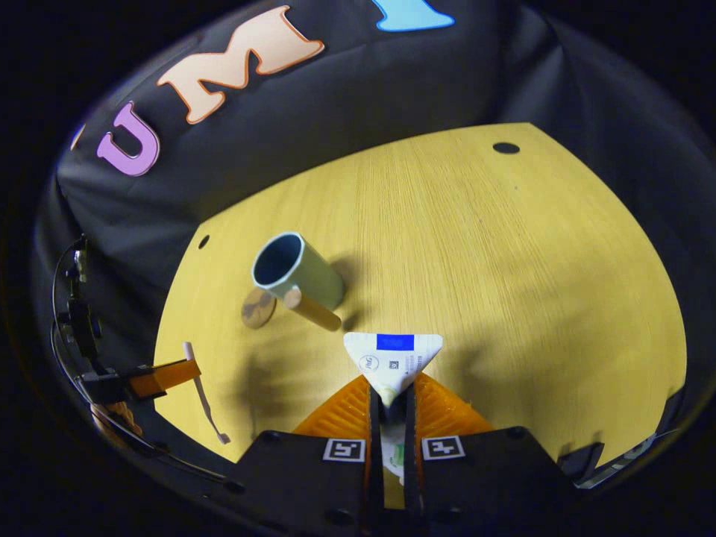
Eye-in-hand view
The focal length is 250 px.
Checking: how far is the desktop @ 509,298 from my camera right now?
0.229 m.
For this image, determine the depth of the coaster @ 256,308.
0.371 m.
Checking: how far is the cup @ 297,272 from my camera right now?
0.241 m.
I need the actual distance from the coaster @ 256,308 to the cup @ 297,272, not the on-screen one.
0.182 m.
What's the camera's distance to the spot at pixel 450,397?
0.095 m.
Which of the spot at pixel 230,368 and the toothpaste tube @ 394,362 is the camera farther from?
The spot at pixel 230,368.
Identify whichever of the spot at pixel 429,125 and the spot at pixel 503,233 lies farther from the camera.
The spot at pixel 429,125.
